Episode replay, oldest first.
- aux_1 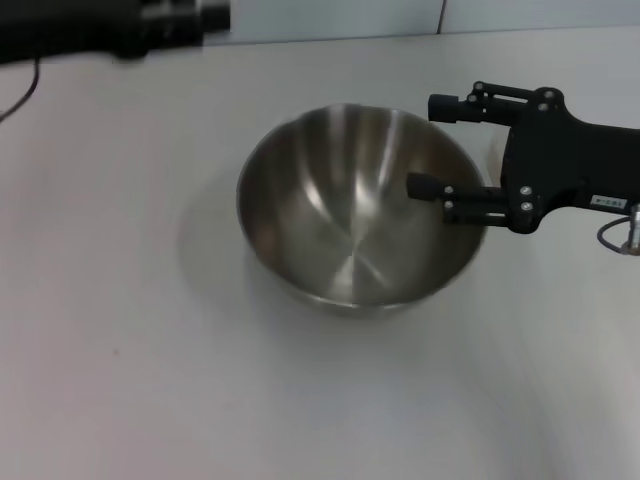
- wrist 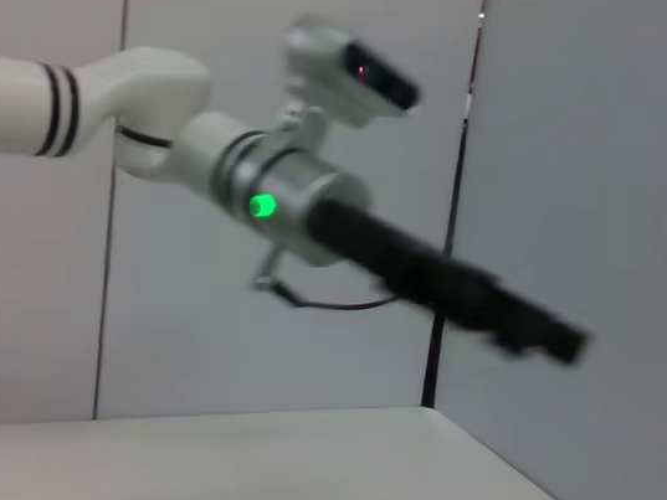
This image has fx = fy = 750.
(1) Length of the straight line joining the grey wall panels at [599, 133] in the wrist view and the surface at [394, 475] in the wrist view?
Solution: 396 mm
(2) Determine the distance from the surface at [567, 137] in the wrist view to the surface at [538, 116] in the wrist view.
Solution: 57 mm
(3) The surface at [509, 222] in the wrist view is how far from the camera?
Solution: 832 mm
